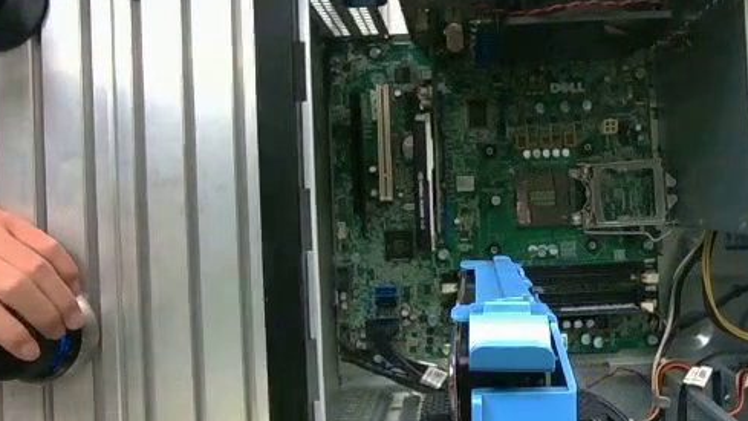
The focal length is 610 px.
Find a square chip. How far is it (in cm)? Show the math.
Location: (546, 192)
Edge pixels: (516, 197), (574, 197)
Size in the image = 574 - 516 = 58 px
True size ≈ 4.4 cm
Distance = focal length · true size / size in the image = 610 · 4.4 / 58 = 46.3 cm
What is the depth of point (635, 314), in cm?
45.9
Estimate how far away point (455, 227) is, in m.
0.460
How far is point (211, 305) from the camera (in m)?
0.476
